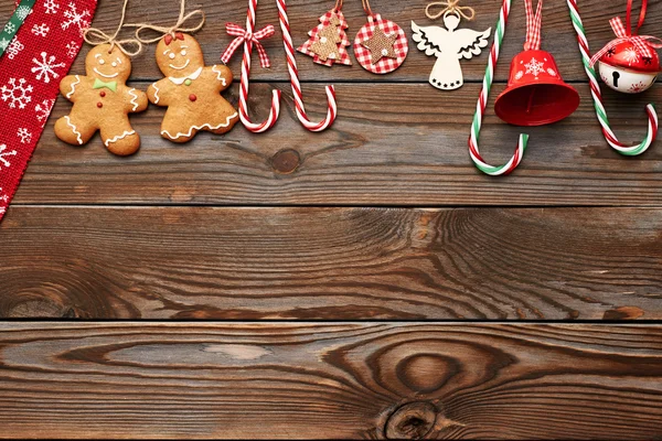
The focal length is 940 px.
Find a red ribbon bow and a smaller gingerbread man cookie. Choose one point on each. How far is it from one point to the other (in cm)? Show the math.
Red ribbon bow: at (249, 40), depth ≈ 89.7 cm
Smaller gingerbread man cookie: at (102, 103), depth ≈ 88.5 cm
Offset across the image ≈ 15.1 cm
Depth offset = 89.7 - 88.5 = 1.2 cm
Straight-line distance = sqrt(offset across the image^2 + depth offset^2) = sqrt(15.1^2 + 1.2^2) = 15.1 cm
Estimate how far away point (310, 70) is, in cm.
90.9
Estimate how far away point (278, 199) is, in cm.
89.5
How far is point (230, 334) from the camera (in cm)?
88.9
